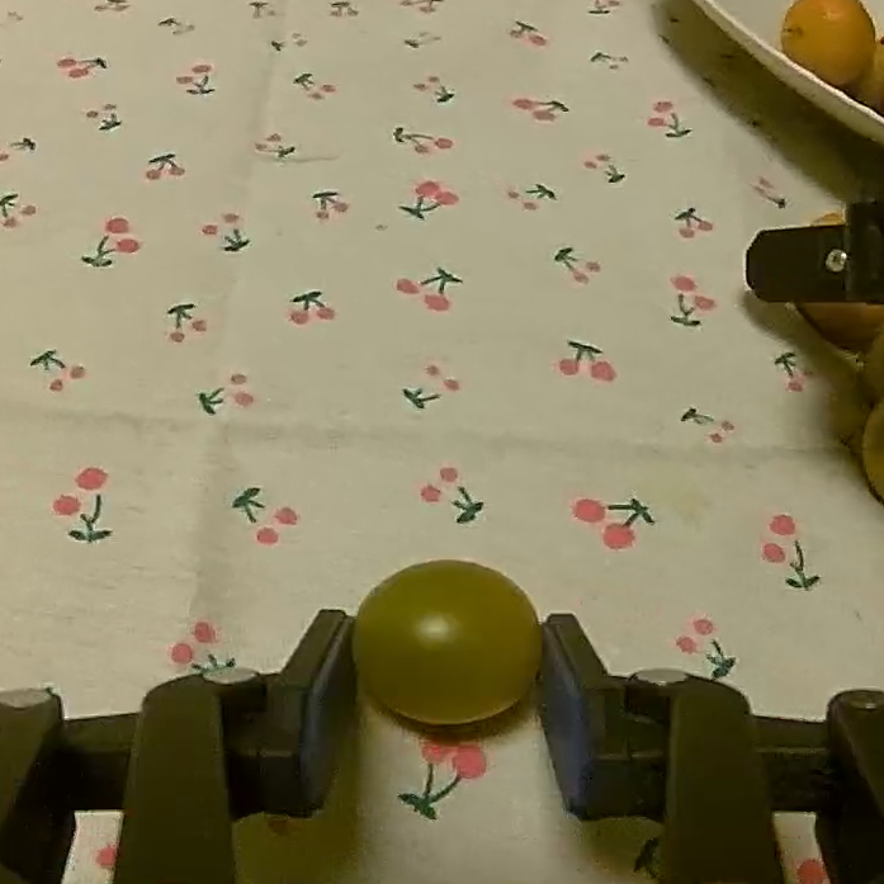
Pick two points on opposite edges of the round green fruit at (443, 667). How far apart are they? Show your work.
Physical size ≈ 2.8 cm
Opposite edges: (435, 730), (459, 561)
Size in the image = sqrt((459 - 435)^2 + (730 - 561)^2) = 171 px
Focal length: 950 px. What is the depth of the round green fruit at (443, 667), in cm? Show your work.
Distance from the camera = focal length * physical size / size in the image = 950 * 2.8 / 171 = 15.6 cm
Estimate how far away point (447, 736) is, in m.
0.165
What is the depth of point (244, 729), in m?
0.105
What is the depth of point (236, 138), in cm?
26.4
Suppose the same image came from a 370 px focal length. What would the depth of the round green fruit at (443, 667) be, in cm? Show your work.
Distance from the camera = focal length * physical size / size in the image = 370 * 2.8 / 171 = 6.1 cm
